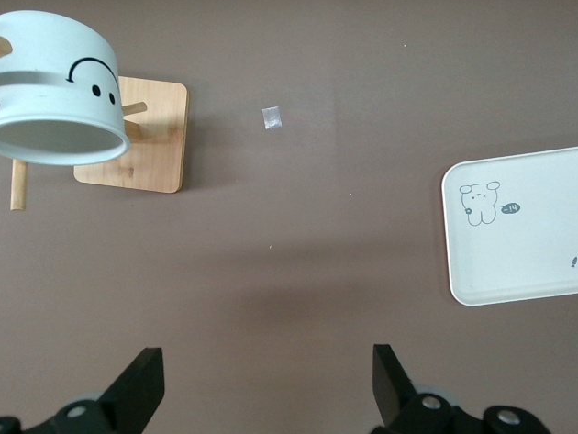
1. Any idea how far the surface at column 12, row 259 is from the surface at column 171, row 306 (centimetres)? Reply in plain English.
Straight line: 26.3 cm.
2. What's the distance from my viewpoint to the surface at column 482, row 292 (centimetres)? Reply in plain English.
Estimated at 54.0 cm.
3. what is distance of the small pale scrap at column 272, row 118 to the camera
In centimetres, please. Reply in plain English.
Around 52.6 cm.
